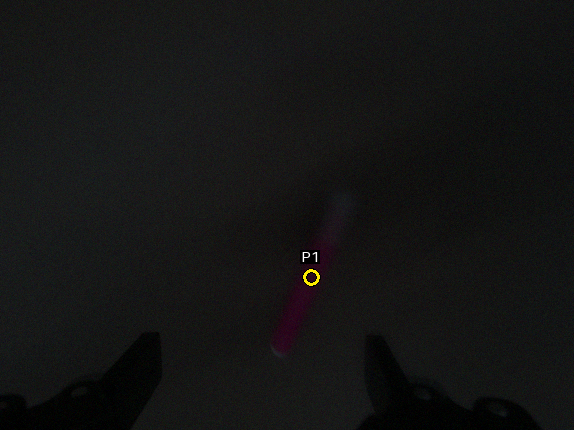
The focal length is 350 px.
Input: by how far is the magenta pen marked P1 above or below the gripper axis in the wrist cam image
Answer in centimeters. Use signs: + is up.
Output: 1.0
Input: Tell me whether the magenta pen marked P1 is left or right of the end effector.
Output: right
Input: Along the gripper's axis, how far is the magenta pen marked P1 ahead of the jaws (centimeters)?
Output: 7.3
